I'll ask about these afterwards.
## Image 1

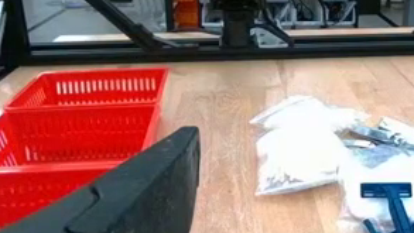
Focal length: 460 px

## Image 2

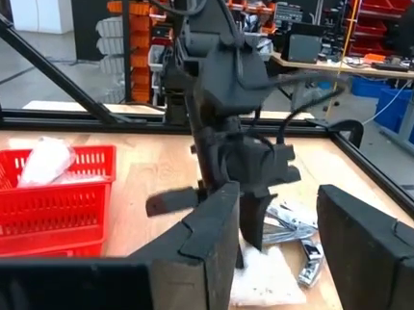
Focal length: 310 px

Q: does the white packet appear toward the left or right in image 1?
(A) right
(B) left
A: A
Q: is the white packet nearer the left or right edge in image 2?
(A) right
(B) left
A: B
